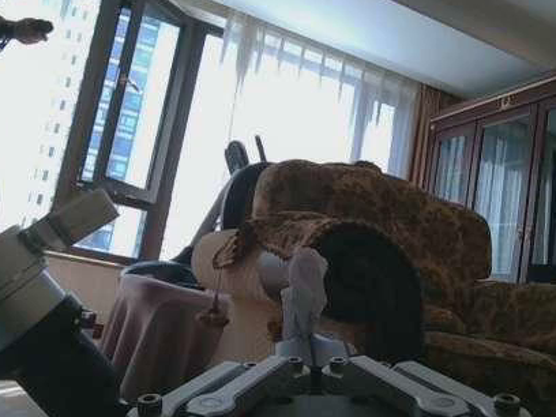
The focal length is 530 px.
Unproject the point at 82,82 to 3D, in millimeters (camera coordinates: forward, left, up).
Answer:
(3520, 1281, 824)

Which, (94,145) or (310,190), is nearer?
(310,190)

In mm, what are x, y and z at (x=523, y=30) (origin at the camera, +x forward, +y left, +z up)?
(3569, -1641, 1187)

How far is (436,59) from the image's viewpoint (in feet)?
12.522

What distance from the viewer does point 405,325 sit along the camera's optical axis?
1141 mm

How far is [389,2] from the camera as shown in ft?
10.576

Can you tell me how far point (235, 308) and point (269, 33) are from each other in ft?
9.038

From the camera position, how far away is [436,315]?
1.624 m

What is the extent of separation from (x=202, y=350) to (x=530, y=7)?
115.05 inches

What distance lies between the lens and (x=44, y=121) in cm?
341.0

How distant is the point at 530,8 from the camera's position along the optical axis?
3.368 metres

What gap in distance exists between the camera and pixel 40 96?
134.25 inches

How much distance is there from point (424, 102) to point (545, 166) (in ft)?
4.473

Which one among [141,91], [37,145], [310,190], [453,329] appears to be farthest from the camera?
[141,91]

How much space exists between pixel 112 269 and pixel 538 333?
2734 millimetres

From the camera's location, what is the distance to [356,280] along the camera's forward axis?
3.644 feet

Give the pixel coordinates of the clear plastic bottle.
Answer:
[303, 285]

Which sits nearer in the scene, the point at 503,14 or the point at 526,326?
the point at 526,326
